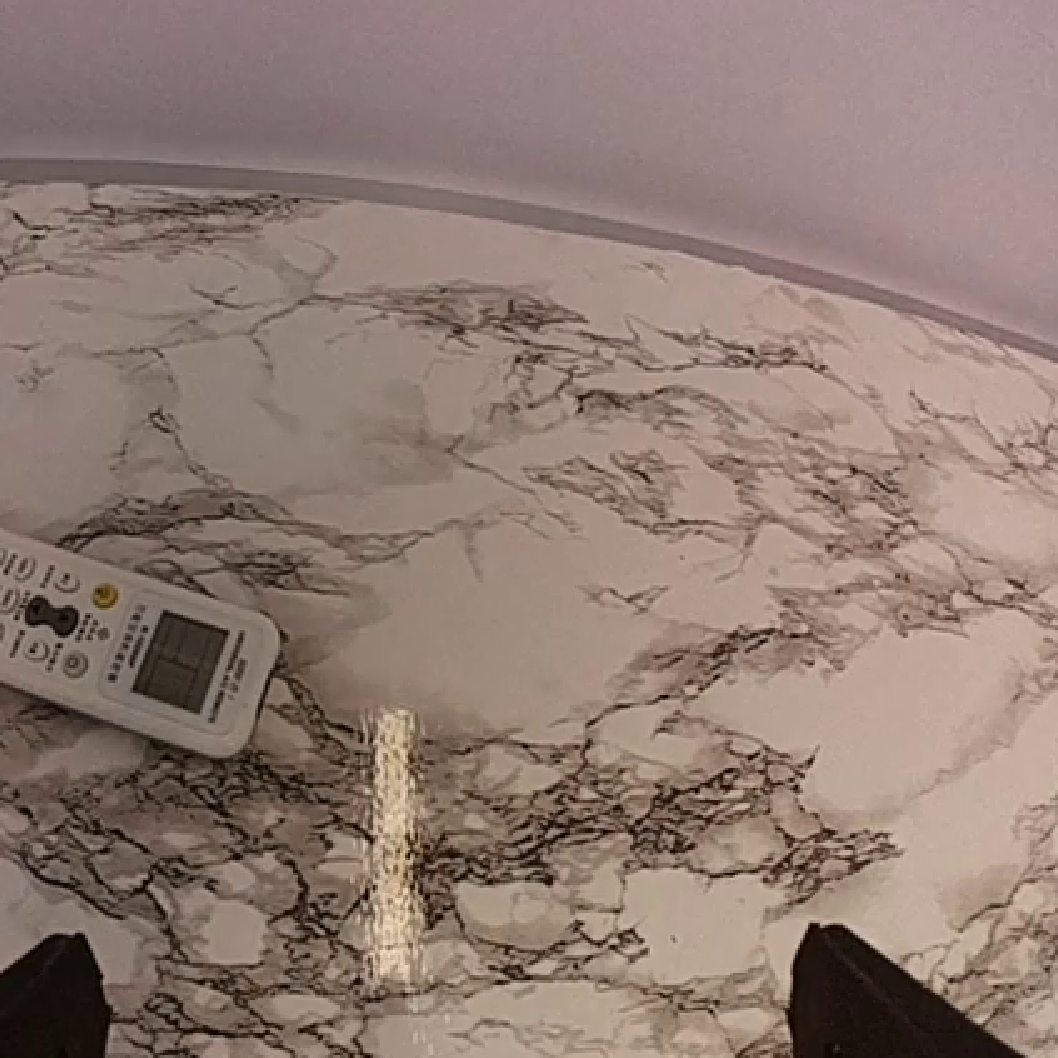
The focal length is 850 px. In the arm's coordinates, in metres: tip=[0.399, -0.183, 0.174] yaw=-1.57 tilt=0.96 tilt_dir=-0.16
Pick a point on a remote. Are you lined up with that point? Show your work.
Remote: pixel (153, 659)
Where the gripper would land if lowered vertically: (329, 992)
Offset right in the picture ~ -0.060 m
Offset up in the picture ~ 0.097 m
Picture right, in the arm's axes = (cos(yaw), sin(yaw)) = (cos(-1.57), sin(-1.57)) = (0.001, -1.000)
Picture up, in the arm's axes = (-sin(yaw), cos(yaw)) = (1.000, 0.001)
Move = offset right * picture right + offset up * picture up = -0.060 * (0.001, -1.000) + 0.097 * (1.000, 0.001) = (0.097, 0.060) m
Target = tip + move = (0.399, -0.183) + (0.097, 0.060) = (0.496, -0.123) m
Length of the move = sqrt(0.097**2 + 0.060**2) = 0.114 m
Lined up (within 0.02 m)? 0.114 >= 0.02, so no
